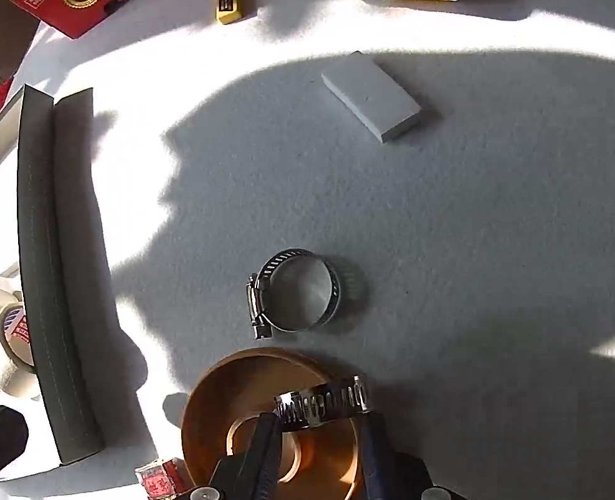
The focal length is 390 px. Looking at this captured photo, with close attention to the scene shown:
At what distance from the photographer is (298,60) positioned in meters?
0.201

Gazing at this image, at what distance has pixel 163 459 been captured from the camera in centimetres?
17.8

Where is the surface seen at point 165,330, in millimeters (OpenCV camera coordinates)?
(-76, 40, 192)

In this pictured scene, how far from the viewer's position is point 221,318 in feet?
0.600

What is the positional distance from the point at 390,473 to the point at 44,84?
413 mm

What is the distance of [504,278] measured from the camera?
0.149 m

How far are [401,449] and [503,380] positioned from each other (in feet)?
0.175

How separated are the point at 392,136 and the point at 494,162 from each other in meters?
0.049

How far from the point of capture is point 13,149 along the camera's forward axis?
0.275 meters

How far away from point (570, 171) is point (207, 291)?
186 millimetres

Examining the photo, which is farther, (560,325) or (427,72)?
(427,72)

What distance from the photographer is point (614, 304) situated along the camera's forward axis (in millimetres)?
131

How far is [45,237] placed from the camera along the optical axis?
22.1cm

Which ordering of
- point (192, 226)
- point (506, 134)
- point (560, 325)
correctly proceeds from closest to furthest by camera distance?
point (560, 325) → point (506, 134) → point (192, 226)

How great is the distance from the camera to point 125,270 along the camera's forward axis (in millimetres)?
207

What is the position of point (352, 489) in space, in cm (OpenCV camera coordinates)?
(1.9, 9.9, 13.7)

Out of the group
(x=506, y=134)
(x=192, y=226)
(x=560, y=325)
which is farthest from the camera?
(x=192, y=226)

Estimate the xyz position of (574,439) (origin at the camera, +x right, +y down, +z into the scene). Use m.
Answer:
(0.119, 0.078, 0.124)

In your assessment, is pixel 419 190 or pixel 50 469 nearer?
pixel 419 190

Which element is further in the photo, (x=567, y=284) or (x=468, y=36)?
(x=468, y=36)

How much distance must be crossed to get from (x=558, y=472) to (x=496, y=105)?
0.175 m

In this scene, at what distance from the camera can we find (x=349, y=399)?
12.2 centimetres

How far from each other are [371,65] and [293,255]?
102 mm
